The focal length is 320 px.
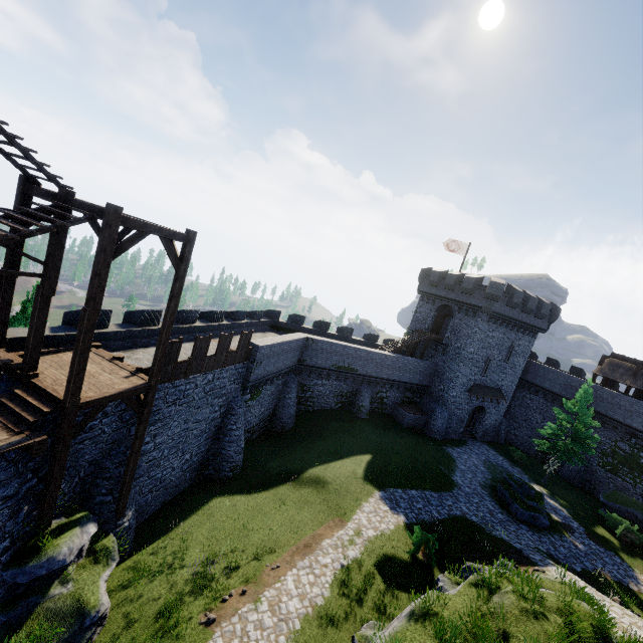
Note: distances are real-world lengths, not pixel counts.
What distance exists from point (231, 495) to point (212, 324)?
433 inches

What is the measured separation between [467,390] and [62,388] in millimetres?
34332

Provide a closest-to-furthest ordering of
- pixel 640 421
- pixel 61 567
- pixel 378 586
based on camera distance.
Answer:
pixel 61 567, pixel 378 586, pixel 640 421

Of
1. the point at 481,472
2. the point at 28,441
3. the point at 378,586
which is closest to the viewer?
the point at 28,441

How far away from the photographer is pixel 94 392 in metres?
10.7

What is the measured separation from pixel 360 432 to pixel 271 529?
45.7 ft

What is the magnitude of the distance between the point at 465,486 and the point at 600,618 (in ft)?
55.0

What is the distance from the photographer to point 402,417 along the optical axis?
112ft

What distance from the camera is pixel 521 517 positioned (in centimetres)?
2264

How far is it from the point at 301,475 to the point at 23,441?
16871 millimetres

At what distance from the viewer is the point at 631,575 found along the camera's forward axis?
21.1 metres

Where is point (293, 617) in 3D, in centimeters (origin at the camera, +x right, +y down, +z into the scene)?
(-101, 1086, 1180)

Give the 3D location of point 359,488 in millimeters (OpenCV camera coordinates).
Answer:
(2468, 10959, 21062)

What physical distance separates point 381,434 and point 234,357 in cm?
1730

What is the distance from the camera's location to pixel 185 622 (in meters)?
11.0

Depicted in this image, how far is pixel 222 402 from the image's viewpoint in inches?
790

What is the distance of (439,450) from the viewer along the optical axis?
3022 centimetres

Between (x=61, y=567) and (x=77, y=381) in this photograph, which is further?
(x=61, y=567)

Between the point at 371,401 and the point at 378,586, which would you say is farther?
the point at 371,401

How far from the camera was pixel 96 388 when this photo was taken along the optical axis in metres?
10.9

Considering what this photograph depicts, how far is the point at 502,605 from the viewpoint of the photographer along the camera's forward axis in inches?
334

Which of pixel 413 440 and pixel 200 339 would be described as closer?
pixel 200 339

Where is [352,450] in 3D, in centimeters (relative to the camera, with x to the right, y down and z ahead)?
(247, 1040, 2591)
